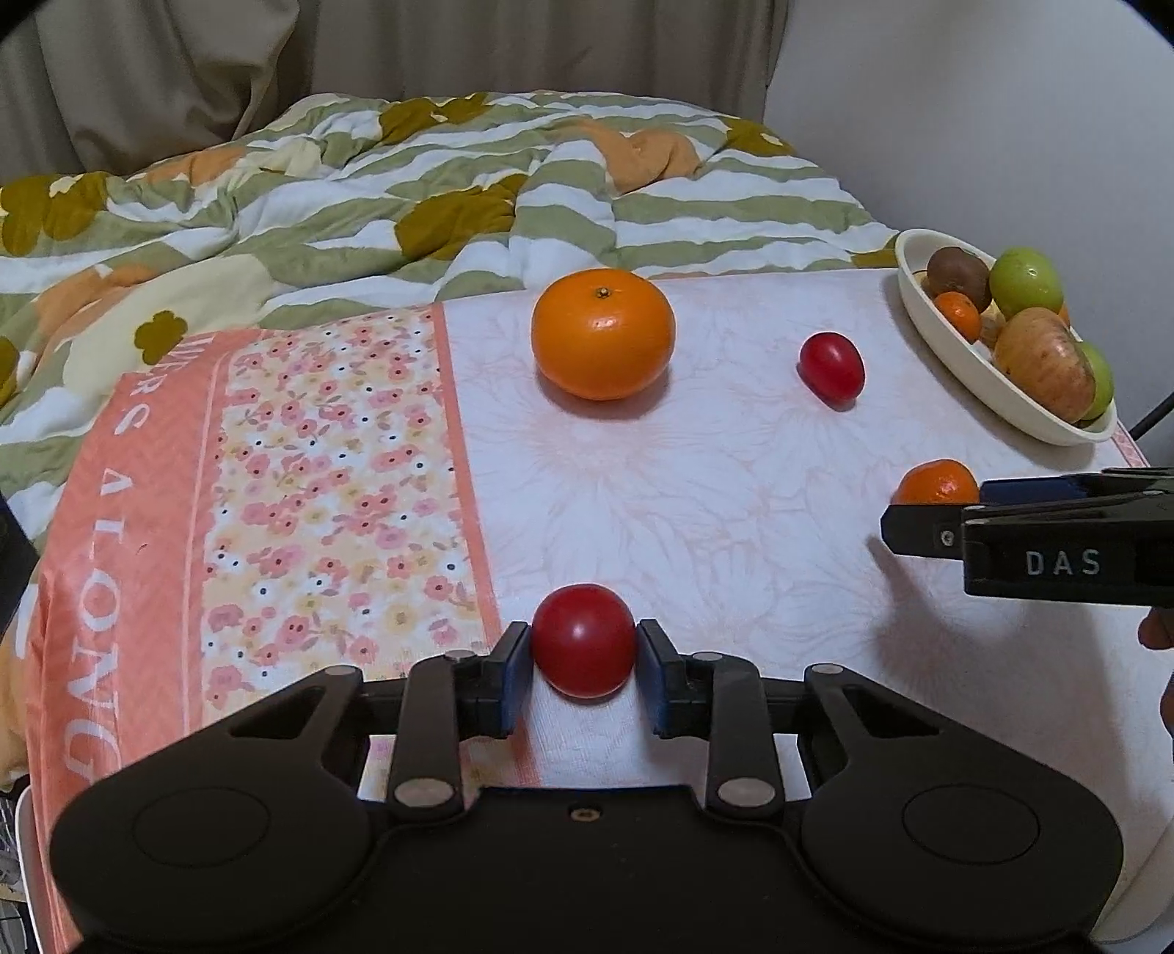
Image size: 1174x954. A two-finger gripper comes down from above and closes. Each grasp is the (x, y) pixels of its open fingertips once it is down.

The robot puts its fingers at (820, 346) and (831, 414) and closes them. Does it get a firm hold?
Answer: Yes

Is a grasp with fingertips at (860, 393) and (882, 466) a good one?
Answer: No

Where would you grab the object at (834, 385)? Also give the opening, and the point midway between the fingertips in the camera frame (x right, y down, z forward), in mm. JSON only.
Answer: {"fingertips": [[766, 377], [880, 379]], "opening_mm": 70, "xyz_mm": [116, -64, 241]}

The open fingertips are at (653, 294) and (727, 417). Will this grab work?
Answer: No

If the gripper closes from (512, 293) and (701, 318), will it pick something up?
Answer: No

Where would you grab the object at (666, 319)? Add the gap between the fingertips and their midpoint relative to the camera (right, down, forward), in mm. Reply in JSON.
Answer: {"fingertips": [[496, 341], [705, 371]], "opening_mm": 88, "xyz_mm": [6, -65, 221]}

